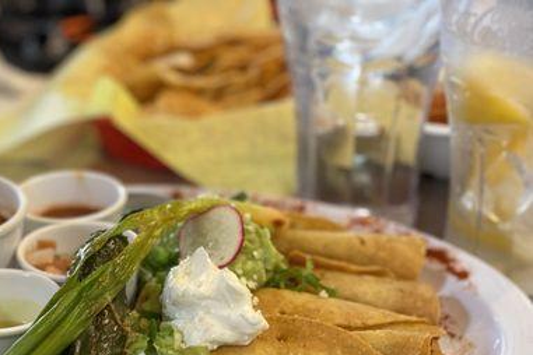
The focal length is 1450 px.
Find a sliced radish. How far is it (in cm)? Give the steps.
Pixel: (214, 234)
Opposite edges: (179, 241), (242, 229)
Size in the image = √((242 − 179)² + (241 − 229)²) = 64 px
Actual size ≈ 3.0 cm
Depth = focal length × actual size / size in the image = 1450 × 3.0 / 64 = 68.0 cm
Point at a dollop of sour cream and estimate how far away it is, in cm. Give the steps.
Pixel: (210, 303)
Opposite edges: (169, 271), (252, 338)
Size in the image = √((252 − 169)² + (338 − 271)²) = 107 px
Actual size ≈ 4.6 cm
Depth = focal length × actual size / size in the image = 1450 × 4.6 / 107 = 62.3 cm
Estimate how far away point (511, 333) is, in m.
0.678
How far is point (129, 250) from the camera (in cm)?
64.3
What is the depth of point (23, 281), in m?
0.675
